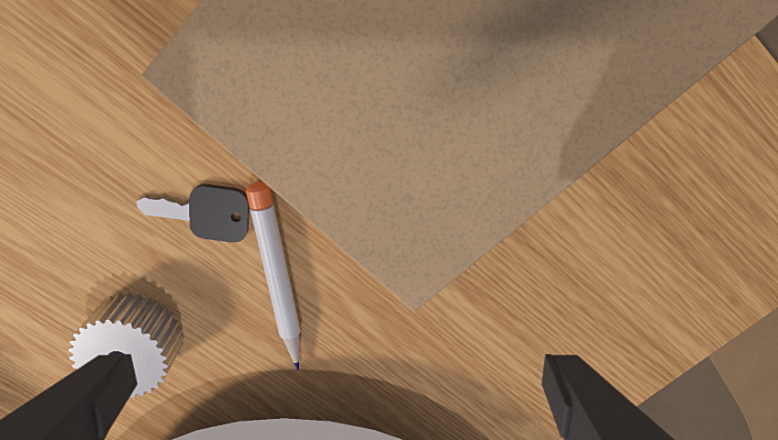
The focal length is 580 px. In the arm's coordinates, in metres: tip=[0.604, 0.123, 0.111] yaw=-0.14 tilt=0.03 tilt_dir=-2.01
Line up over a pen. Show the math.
Pen: pixel (274, 266)
Spot straight below the gripper: (354, 259)
Error right in the picture ~ -0.032 m
Error up in the picture ~ -0.010 m
Picture right, in the arm's axes = (cos(yaw), sin(yaw)) = (cos(-0.14), sin(-0.14)) = (0.990, -0.140)
Picture up, in the arm's axes = (-sin(yaw), cos(yaw)) = (0.140, 0.990)
Move = error right * picture right + error up * picture up = -0.032 * (0.990, -0.140) + (-0.010) * (0.140, 0.990) = (-0.033, -0.005) m
Goal = tip + move = (0.604, 0.123) + (-0.033, -0.005) = (0.571, 0.118) m
Length of the move = sqrt((-0.033)**2 + (-0.005)**2) = 0.033 m
Already lined up (within 0.02 m)? 0.033 >= 0.02, so no
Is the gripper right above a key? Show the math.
Key: pixel (205, 212)
Spot straight below the gripper: (354, 259)
Error right in the picture ~ -0.057 m
Error up in the picture ~ 0.010 m
Picture right, in the arm's axes = (cos(yaw), sin(yaw)) = (cos(-0.14), sin(-0.14)) = (0.990, -0.140)
Picture up, in the arm's axes = (-sin(yaw), cos(yaw)) = (0.140, 0.990)
Move = error right * picture right + error up * picture up = -0.057 * (0.990, -0.140) + 0.010 * (0.140, 0.990) = (-0.055, 0.018) m
Goal = tip + move = (0.604, 0.123) + (-0.055, 0.018) = (0.549, 0.141) m
Length of the move = sqrt((-0.055)**2 + 0.018**2) = 0.058 m
Lined up (within 0.02 m)? 0.058 >= 0.02, so no
